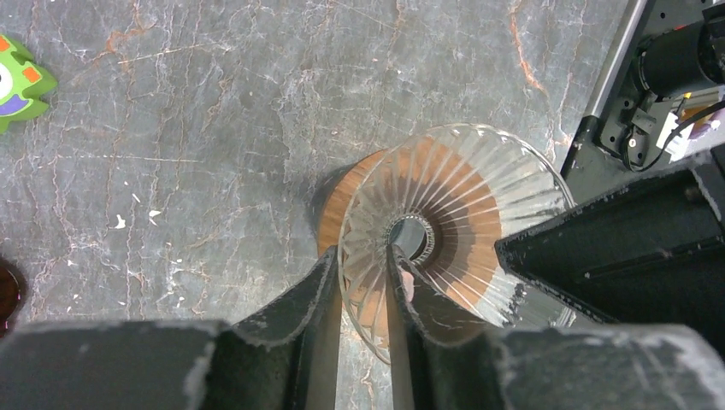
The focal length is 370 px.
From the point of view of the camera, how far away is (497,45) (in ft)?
1.141

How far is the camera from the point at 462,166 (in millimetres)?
183

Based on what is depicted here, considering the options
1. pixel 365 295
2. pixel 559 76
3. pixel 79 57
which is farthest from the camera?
pixel 559 76

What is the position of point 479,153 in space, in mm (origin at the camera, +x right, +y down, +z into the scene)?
(53, -25, 178)

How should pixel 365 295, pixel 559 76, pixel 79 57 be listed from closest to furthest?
pixel 365 295, pixel 79 57, pixel 559 76

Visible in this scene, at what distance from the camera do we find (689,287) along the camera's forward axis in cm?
10.4

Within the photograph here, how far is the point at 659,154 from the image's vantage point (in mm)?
398

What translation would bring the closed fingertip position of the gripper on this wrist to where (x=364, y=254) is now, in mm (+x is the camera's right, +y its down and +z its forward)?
(0, 5, 31)

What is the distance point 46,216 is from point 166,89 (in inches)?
5.10

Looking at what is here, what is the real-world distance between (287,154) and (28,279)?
0.213 meters

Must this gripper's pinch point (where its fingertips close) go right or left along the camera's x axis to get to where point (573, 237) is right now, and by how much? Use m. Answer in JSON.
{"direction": "right", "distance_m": 0.076}

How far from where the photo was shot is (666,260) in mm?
107

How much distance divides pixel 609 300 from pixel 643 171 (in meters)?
0.352

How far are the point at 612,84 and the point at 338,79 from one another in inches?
11.20

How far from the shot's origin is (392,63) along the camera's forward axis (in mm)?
326

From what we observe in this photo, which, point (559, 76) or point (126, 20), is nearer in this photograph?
point (126, 20)

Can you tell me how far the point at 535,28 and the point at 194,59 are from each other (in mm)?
312

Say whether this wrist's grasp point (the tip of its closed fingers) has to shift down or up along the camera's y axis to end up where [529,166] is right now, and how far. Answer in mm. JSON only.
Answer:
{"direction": "up", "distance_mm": 37}

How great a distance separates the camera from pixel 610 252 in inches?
4.76

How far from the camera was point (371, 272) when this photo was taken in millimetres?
181

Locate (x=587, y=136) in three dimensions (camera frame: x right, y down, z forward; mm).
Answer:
(225, -72, 377)

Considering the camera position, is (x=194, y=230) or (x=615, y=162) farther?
(x=615, y=162)

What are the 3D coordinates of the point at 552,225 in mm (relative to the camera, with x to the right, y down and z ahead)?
(70, 7, 139)

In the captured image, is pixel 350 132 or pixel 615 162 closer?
pixel 350 132

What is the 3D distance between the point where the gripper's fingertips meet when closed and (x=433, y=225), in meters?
0.062

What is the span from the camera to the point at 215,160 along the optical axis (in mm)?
298

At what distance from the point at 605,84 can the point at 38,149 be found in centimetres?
50.6
